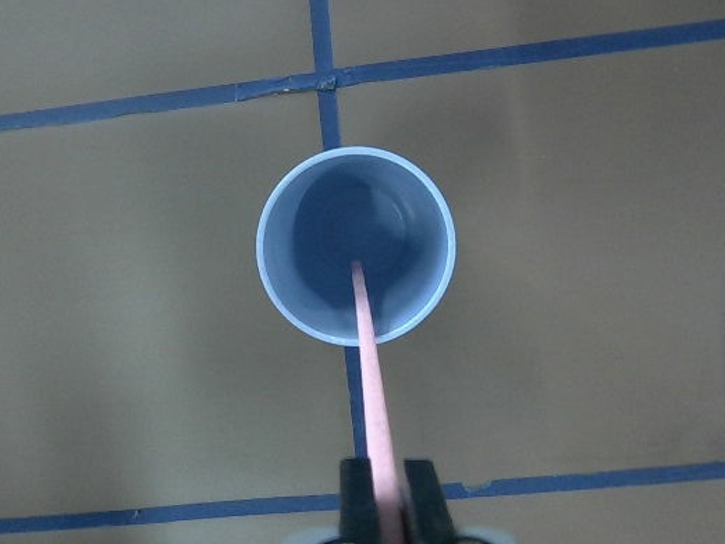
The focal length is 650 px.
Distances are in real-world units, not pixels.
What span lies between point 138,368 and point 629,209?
0.29 m

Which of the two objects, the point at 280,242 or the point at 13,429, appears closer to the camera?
the point at 280,242

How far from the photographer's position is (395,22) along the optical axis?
0.34m

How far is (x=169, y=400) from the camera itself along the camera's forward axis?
378 mm

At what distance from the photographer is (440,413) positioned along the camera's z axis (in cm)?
37.1

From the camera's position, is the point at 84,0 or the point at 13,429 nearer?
the point at 84,0

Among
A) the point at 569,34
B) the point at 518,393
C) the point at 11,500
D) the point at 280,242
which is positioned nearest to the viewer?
the point at 280,242

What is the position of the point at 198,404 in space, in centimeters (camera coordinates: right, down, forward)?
(-9.7, 7.8, 37.7)

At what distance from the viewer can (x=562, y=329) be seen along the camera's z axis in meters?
0.36

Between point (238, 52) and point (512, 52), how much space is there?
0.480 feet

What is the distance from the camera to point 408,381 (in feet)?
1.21

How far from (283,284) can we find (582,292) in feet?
0.57

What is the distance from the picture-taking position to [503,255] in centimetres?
35.7

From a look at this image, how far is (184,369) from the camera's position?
375mm

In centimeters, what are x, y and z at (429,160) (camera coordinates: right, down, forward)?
(3.6, -6.0, 35.2)

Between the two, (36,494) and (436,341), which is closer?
(436,341)

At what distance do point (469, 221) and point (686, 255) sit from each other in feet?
0.38

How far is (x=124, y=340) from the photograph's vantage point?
0.37 metres

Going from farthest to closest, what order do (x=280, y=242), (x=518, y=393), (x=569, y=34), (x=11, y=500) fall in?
(x=11, y=500)
(x=518, y=393)
(x=569, y=34)
(x=280, y=242)

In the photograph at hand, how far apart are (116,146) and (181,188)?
1.72 inches

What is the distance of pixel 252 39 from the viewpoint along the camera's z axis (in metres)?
0.35

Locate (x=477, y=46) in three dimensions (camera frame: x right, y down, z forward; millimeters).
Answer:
(61, -119, 343)

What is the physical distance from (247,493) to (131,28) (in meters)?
0.27
